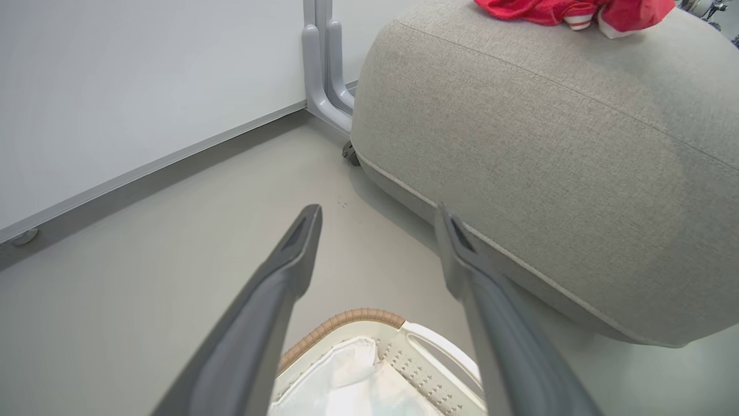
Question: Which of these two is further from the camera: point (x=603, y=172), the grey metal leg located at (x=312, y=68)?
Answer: grey metal leg located at (x=312, y=68)

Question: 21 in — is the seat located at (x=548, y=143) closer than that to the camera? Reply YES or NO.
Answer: YES.

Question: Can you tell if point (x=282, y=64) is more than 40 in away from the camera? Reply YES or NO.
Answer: NO.

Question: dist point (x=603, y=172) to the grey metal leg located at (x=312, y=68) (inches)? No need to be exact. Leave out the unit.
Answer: 22

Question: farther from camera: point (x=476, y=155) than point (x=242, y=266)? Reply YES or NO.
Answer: NO.

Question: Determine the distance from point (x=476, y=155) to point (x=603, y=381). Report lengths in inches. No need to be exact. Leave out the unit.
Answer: 15

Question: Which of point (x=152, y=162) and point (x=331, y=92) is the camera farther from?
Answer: point (x=331, y=92)

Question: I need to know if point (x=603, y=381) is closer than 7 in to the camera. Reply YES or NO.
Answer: NO.

